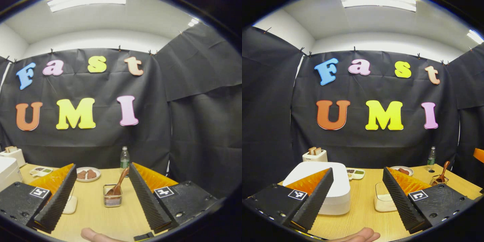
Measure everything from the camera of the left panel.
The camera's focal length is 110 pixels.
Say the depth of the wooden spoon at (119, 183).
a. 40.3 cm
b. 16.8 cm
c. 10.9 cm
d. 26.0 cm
a
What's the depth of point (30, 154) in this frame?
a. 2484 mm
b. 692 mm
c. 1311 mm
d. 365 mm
b
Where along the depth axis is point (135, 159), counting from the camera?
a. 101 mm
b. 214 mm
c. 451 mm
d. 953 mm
d
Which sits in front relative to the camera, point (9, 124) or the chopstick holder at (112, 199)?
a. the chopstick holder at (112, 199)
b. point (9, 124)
a
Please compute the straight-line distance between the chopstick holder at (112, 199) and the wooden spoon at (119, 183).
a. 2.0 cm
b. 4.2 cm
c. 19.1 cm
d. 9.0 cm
d
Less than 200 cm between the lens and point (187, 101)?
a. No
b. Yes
b
